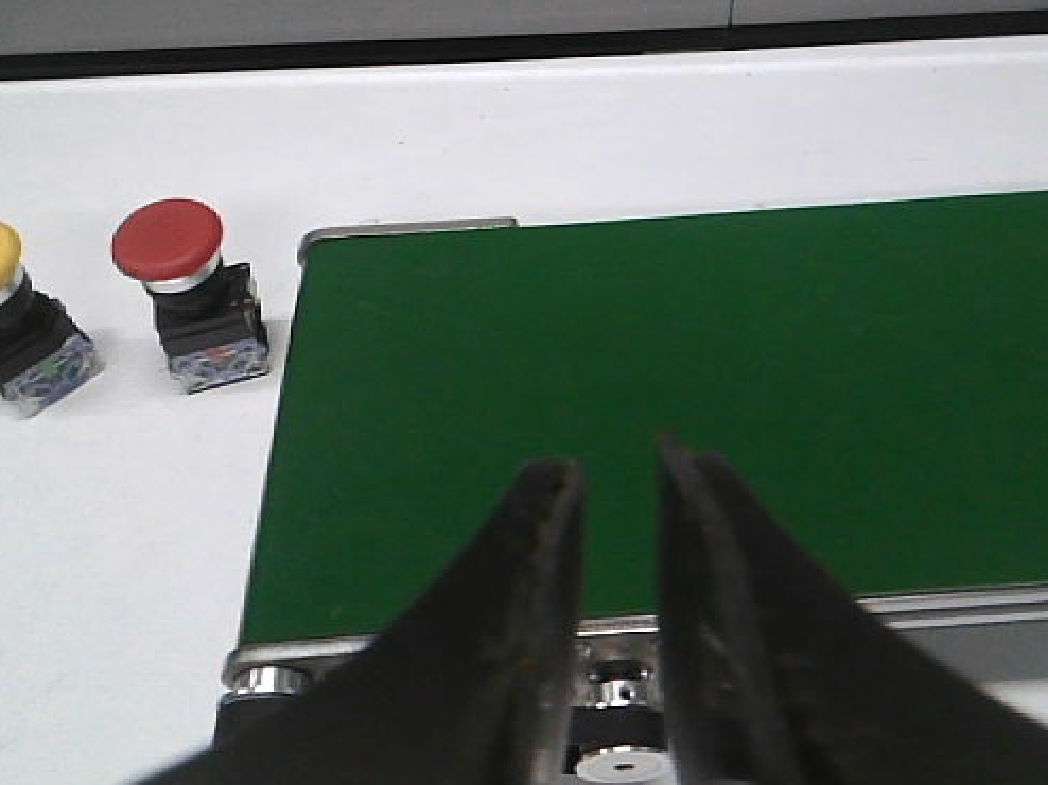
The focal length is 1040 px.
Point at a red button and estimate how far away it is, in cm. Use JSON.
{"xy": [168, 240], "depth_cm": 37.4}
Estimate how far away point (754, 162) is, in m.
0.50
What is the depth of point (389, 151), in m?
0.51
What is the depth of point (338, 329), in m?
0.35
